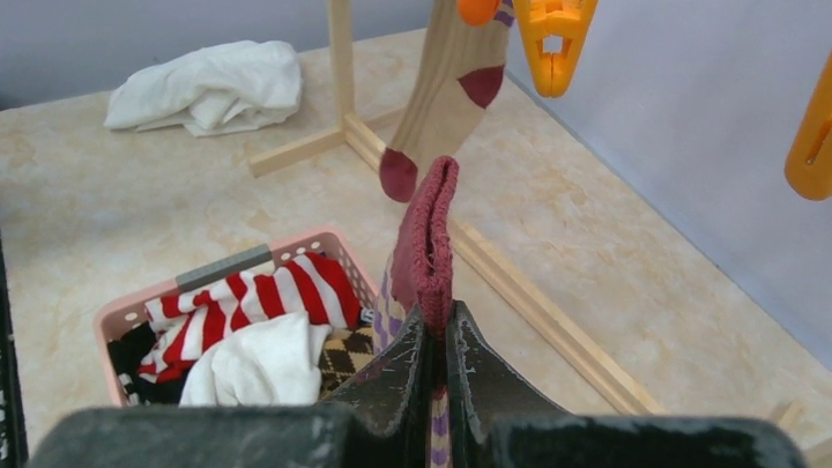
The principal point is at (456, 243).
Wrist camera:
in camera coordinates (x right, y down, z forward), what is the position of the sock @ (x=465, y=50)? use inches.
0.3, -6.2, 16.0

